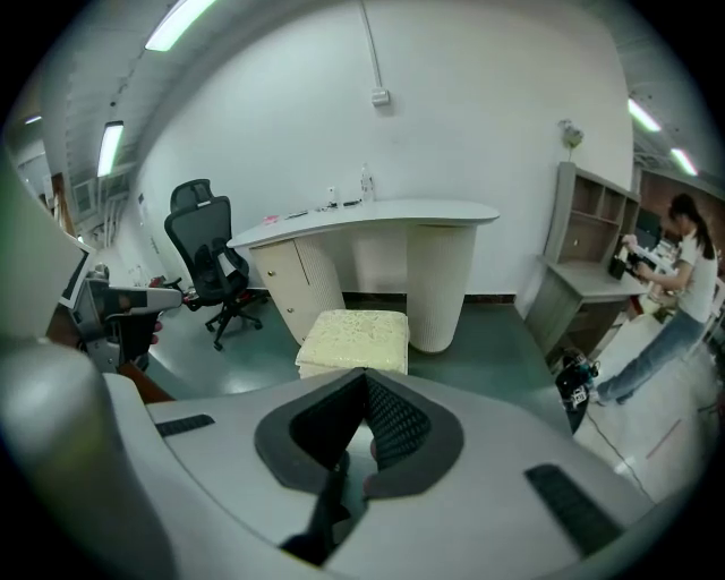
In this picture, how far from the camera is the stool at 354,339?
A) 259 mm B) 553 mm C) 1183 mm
B
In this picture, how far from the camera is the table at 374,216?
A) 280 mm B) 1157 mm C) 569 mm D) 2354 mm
C
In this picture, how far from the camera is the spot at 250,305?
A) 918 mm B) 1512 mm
B
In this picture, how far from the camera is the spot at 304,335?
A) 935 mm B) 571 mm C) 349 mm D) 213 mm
A
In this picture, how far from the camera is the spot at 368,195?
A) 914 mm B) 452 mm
A
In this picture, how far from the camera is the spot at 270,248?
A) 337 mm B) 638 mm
B
